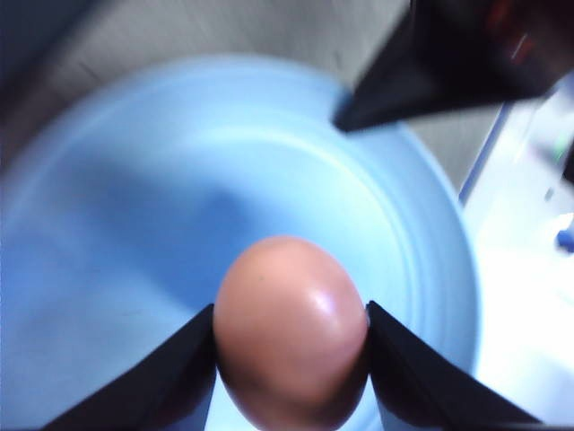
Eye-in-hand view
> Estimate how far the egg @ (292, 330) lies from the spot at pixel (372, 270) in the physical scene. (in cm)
13.7 cm
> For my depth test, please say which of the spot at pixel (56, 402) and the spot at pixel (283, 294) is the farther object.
the spot at pixel (56, 402)
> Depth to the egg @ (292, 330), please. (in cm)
9.7 cm
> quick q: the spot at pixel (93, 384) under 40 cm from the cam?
yes
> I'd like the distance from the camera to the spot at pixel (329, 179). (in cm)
22.4 cm
